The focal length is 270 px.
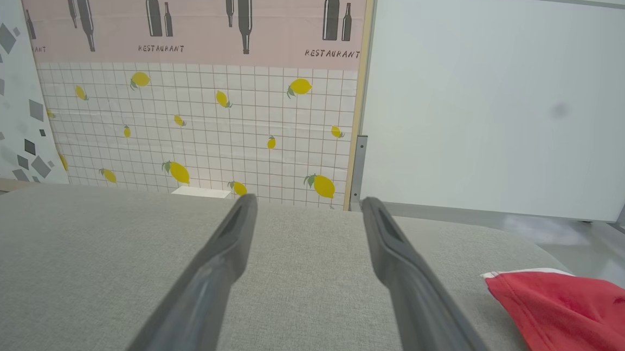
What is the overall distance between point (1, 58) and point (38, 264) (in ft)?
4.149

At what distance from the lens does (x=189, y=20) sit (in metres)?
0.854

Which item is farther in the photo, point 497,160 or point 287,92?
point 497,160

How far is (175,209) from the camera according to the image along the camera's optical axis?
460 mm

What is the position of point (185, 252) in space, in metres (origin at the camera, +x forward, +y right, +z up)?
(0.350, -0.170, -0.103)

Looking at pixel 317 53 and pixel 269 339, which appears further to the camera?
pixel 317 53

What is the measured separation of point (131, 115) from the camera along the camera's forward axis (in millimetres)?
990

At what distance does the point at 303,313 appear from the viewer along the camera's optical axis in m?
0.275

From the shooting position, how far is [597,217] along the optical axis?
41.74 inches

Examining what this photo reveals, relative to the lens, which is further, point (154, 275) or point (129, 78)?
point (129, 78)

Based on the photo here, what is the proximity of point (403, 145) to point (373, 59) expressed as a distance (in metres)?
0.334

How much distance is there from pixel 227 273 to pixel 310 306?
233mm

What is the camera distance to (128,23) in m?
0.872

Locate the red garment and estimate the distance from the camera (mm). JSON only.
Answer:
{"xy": [565, 315], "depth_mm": 237}

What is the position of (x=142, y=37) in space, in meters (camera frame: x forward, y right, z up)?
(0.884, -0.583, 0.476)

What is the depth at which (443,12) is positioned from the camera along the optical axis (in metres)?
0.873

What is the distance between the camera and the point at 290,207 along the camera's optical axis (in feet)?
1.661

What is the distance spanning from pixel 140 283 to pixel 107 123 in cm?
100.2
